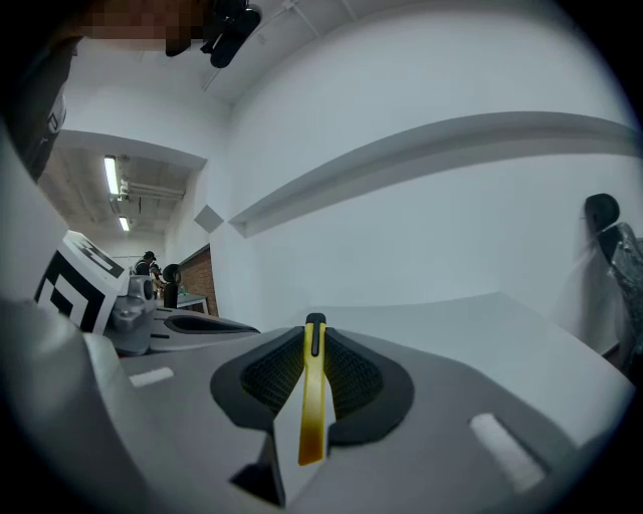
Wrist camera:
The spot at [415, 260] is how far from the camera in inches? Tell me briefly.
23.1 inches.
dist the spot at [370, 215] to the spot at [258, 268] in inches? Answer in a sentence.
I'd say 35.0 inches.
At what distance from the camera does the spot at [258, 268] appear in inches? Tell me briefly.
Estimated at 44.2 inches.
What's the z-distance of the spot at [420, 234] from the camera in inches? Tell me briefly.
22.4 inches.
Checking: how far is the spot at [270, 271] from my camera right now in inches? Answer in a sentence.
It's roughly 41.4 inches from the lens.
